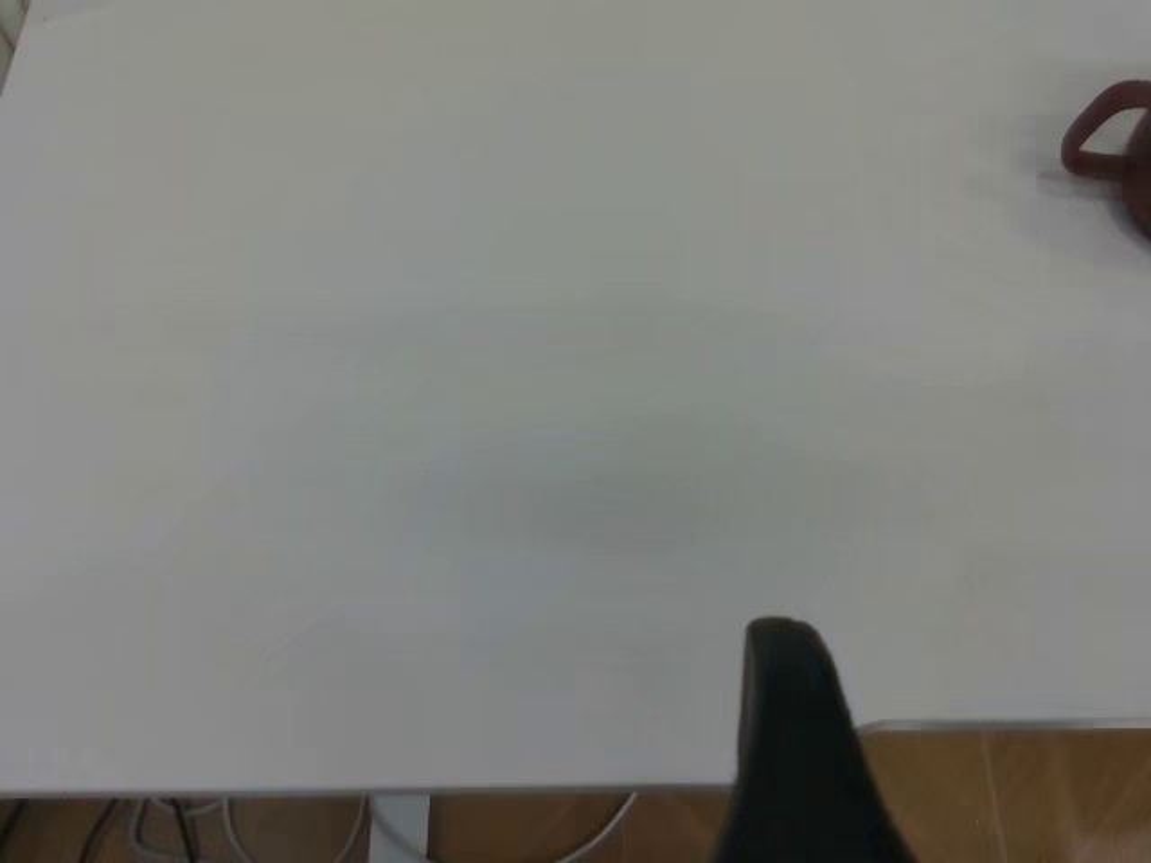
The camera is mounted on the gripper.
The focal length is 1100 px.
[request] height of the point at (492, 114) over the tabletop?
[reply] About 0.0cm.
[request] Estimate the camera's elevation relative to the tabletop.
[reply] About 47.4cm.
